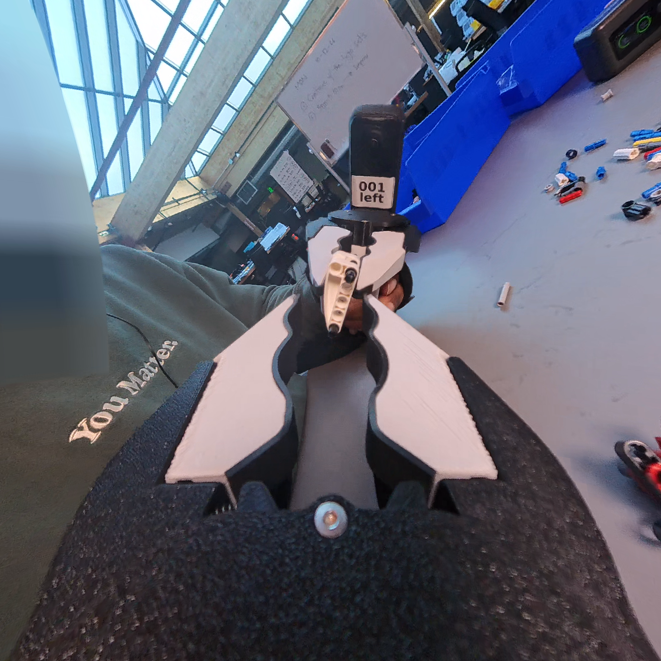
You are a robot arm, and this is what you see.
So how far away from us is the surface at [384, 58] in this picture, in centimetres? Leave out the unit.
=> 198.7
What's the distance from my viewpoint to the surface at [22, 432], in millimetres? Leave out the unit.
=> 201
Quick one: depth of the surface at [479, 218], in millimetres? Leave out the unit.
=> 359
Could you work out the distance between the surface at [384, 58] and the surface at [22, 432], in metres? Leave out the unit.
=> 2.673
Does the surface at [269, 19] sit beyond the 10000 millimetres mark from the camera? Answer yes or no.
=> no
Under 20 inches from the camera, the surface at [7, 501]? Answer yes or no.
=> yes
